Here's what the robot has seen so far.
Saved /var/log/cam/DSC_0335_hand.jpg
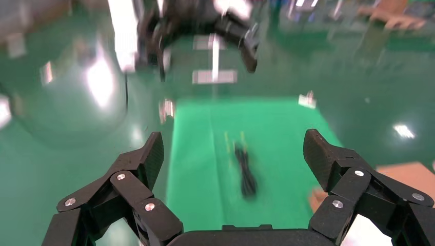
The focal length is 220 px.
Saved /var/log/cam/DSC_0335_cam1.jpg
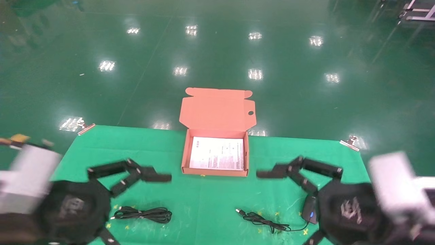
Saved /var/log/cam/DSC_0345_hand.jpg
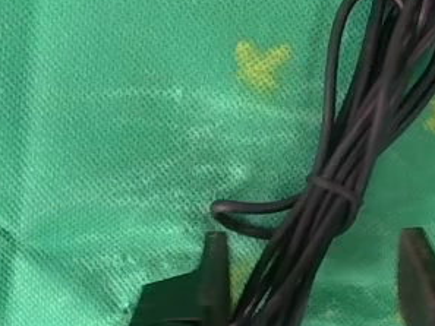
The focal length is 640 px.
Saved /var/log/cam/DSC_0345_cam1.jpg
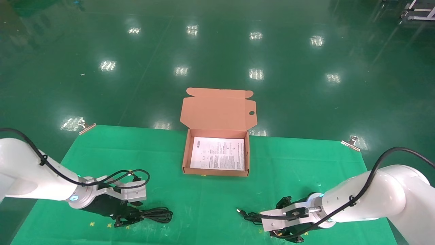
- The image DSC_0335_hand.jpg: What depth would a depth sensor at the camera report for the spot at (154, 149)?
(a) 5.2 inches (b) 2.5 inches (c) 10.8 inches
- a
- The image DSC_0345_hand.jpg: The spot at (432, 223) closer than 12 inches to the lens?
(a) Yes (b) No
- a
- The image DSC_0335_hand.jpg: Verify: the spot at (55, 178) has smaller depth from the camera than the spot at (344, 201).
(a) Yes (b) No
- b
